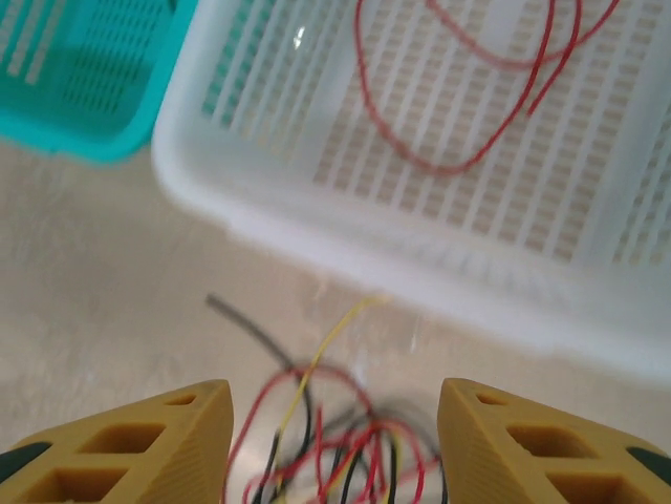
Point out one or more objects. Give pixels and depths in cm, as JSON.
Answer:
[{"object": "white basket", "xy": [316, 225], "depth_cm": 18.1}]

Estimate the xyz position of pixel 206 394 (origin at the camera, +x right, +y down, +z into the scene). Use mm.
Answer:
(-25, 29, 82)

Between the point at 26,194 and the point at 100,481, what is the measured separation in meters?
0.411

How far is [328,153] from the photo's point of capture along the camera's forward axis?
0.286m

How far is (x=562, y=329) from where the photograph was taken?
0.144m

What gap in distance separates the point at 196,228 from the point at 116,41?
0.192 metres

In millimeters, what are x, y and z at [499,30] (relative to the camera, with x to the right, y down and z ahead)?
(106, -139, 261)

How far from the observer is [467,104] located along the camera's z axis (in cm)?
26.2

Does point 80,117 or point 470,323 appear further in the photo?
point 80,117

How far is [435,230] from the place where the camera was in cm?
25.9

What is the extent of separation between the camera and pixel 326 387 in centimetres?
27.3

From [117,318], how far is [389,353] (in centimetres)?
21.9

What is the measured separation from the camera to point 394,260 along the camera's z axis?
0.544 feet

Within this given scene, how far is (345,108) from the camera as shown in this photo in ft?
0.938

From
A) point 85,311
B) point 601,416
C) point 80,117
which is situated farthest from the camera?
point 80,117

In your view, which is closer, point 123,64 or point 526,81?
point 526,81

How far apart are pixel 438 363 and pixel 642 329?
0.126m

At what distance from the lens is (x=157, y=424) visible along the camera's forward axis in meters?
0.072
